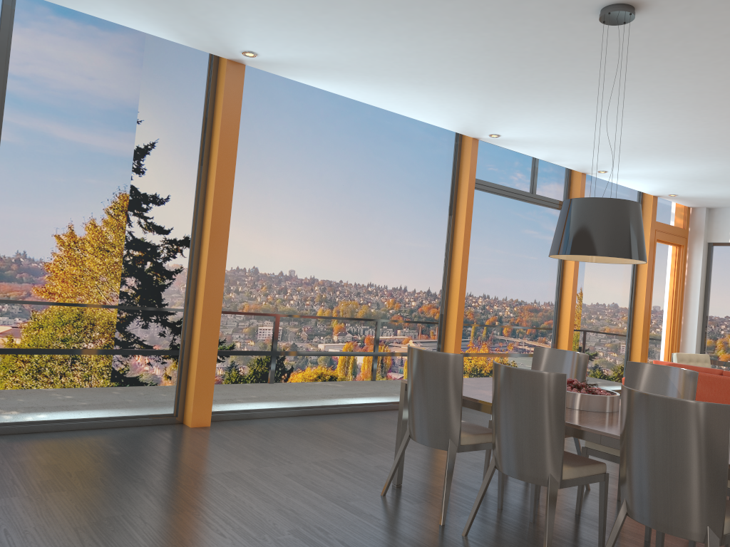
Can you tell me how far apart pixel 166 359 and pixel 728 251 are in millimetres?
9202

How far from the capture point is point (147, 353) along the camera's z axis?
17.3ft

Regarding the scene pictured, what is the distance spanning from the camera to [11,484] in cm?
361

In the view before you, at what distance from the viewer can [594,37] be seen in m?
4.31

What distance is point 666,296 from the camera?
34.3 ft

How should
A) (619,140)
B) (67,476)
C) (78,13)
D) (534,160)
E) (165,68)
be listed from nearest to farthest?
(67,476) < (78,13) < (165,68) < (619,140) < (534,160)

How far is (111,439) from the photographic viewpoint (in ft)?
15.6

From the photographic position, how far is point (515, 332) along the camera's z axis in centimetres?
821

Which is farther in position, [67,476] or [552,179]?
[552,179]

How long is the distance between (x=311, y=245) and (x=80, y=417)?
8.32 feet

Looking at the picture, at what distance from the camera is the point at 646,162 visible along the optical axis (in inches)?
304

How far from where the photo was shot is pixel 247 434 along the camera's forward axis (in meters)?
5.24

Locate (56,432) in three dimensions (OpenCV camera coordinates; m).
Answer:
(-2.33, 1.25, 4.78)

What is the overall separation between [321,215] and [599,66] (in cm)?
285

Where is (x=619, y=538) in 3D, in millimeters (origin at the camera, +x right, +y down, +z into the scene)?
(1458, 1555, 3627)

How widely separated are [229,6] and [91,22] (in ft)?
4.34

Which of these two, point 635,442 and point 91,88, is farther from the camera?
point 91,88

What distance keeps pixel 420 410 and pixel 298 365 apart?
2547mm

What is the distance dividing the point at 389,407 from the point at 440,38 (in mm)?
3948

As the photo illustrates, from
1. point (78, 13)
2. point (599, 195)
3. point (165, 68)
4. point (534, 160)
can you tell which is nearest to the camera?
point (78, 13)

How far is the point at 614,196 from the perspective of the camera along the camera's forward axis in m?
9.57

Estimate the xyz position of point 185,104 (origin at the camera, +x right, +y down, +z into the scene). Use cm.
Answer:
(-153, -140, 539)

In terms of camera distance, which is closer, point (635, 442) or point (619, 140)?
point (635, 442)
